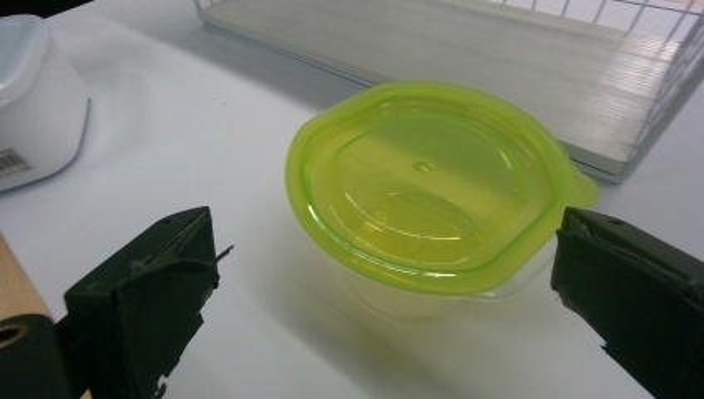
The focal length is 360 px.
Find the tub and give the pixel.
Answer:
(424, 185)

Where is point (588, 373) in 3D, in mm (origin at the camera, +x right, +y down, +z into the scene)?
(96, 70, 145)

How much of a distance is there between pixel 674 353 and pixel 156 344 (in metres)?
0.089

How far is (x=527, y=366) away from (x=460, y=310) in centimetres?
3.4

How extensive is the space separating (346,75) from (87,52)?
27.1cm

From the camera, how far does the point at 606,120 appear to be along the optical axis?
21.5 centimetres

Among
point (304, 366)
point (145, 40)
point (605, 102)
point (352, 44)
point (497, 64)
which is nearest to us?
point (304, 366)

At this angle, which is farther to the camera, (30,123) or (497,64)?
(497,64)

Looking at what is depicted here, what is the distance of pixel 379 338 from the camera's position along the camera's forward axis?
0.160 m

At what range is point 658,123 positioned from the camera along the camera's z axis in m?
0.173

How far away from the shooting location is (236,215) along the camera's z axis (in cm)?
21.1

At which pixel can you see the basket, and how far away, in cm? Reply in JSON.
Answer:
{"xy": [500, 57], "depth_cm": 26.6}

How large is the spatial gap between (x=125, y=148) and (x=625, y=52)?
365mm

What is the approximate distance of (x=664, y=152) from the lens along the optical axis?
214 millimetres

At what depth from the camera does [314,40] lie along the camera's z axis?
30.5 centimetres

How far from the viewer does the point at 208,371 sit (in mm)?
157

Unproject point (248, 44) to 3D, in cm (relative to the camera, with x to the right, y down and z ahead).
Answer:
(-9.8, -14.7, 34.1)

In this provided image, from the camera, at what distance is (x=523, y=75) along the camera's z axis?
25.0 cm

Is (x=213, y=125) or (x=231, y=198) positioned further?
(x=213, y=125)
